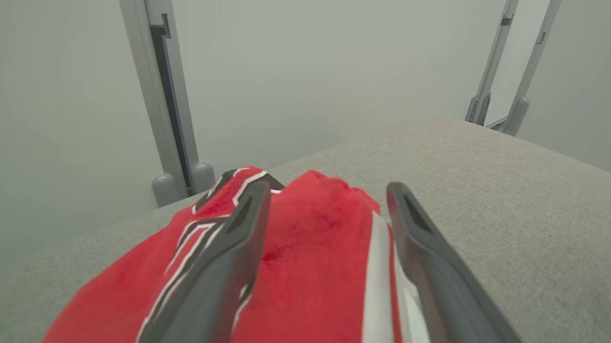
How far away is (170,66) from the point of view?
0.498 meters

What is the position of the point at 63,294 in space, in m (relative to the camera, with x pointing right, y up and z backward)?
(-0.164, -0.084, -0.219)

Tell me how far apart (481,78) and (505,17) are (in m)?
0.202

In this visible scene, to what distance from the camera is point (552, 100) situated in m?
0.956

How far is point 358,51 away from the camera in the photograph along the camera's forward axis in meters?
0.676

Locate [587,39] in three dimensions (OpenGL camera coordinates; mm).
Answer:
(848, 401, -812)

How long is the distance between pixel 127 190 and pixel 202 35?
0.937 feet

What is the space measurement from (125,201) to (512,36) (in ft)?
3.918

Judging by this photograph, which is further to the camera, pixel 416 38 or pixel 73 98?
pixel 416 38

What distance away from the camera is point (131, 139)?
20.13 inches

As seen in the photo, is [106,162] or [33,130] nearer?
[33,130]

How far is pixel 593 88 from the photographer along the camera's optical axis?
83.4 cm

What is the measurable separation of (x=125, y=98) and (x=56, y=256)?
29.2 cm

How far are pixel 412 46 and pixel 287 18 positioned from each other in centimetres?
37.4

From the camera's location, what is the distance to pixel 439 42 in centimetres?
80.7

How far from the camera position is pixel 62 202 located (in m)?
0.496

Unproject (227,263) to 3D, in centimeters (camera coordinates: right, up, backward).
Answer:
(-1.9, -2.3, -7.7)

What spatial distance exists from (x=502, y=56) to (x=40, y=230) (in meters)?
1.283

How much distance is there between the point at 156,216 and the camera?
0.302 metres

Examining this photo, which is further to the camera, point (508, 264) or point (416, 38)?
point (416, 38)

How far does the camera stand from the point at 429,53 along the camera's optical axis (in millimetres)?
806

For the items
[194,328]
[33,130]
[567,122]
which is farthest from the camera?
[567,122]

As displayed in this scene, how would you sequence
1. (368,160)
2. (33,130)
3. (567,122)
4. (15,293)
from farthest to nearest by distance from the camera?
(567,122) → (33,130) → (368,160) → (15,293)
